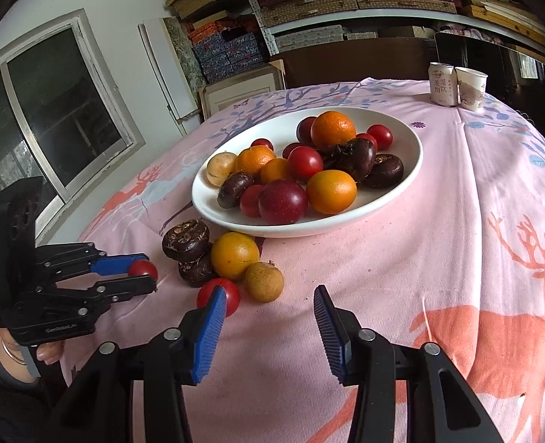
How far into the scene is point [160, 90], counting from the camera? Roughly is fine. 122 cm.
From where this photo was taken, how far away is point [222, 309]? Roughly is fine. 11 cm.
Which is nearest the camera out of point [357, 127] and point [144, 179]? Point [357, 127].
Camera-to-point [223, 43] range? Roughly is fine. 121 cm.
